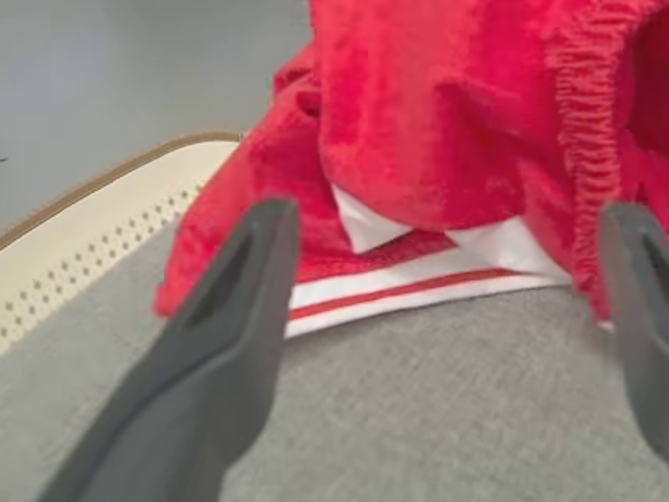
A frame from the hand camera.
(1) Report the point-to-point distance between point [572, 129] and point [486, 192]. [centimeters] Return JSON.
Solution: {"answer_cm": 4.1}
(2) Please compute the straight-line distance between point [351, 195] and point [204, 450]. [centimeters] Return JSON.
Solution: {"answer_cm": 15.4}
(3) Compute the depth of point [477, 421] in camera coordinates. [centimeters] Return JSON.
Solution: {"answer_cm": 20.2}
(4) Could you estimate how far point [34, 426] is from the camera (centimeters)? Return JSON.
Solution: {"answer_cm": 23.7}
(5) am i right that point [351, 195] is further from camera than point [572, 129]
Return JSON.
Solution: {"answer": true}
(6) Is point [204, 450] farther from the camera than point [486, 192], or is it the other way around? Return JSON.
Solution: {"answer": "point [486, 192]"}
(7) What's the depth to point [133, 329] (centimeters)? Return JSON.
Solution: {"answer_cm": 25.6}
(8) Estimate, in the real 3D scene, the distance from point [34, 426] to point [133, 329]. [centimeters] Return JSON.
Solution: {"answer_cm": 3.7}
